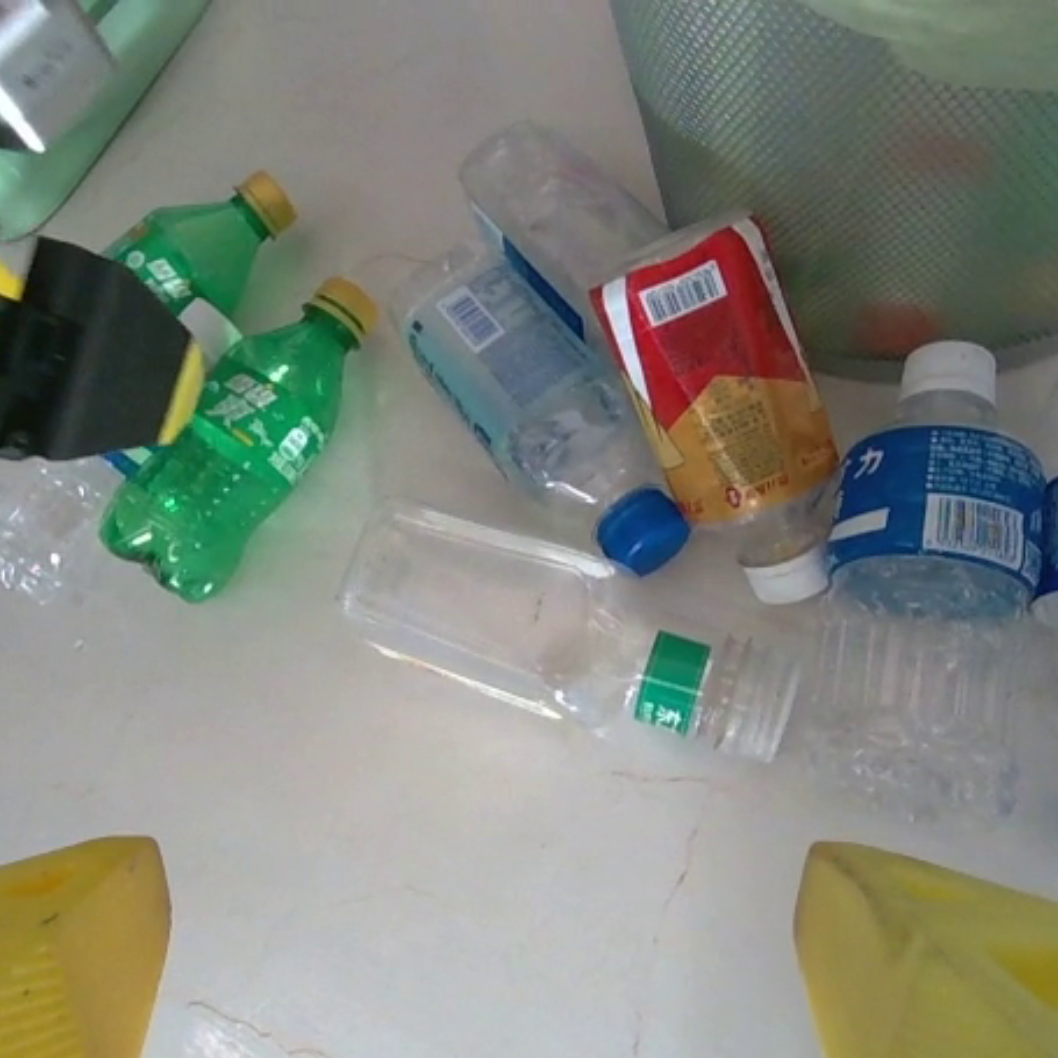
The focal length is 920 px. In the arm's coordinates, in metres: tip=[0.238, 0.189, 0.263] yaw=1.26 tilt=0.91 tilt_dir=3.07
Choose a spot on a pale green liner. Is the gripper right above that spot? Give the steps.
Pale green liner: at (1005, 43)
Where the gripper would land: (688, 933)
Gap right in the image ≈ 0.098 m
Gap up in the image ≈ 0.176 m
Image right, in the arm's axes = (cos(yaw), sin(yaw)) = (cos(1.26), sin(1.26)) = (0.306, 0.952)
Image up, in the arm's axes = (-sin(yaw), cos(yaw)) = (-0.952, 0.306)
Move = gap right × image right + gap up × image up = 0.098 × (0.306, 0.952) + 0.176 × (-0.952, 0.306) = (-0.138, 0.147) m
New position = tip + move = (0.238, 0.189) + (-0.138, 0.147) = (0.100, 0.336) m
Length of the move = √((-0.138)² + 0.147²) = 0.202 m
Lined up (within 0.02 m)? 0.202 ≥ 0.02, so no
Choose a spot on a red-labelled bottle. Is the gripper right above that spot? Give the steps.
Red-labelled bottle: at (721, 384)
Where the gripper would land: (688, 933)
Gap right in the image ≈ 0.031 m
Gap up in the image ≈ 0.160 m
Image right, in the arm's axes = (cos(yaw), sin(yaw)) = (cos(1.26), sin(1.26)) = (0.306, 0.952)
Image up, in the arm's axes = (-sin(yaw), cos(yaw)) = (-0.952, 0.306)
Move = gap right × image right + gap up × image up = 0.031 × (0.306, 0.952) + 0.160 × (-0.952, 0.306) = (-0.143, 0.078) m
New position = tip + move = (0.238, 0.189) + (-0.143, 0.078) = (0.095, 0.267) m
Length of the move = √((-0.143)² + 0.078²) = 0.163 m
Lined up (within 0.02 m)? 0.163 ≥ 0.02, so no
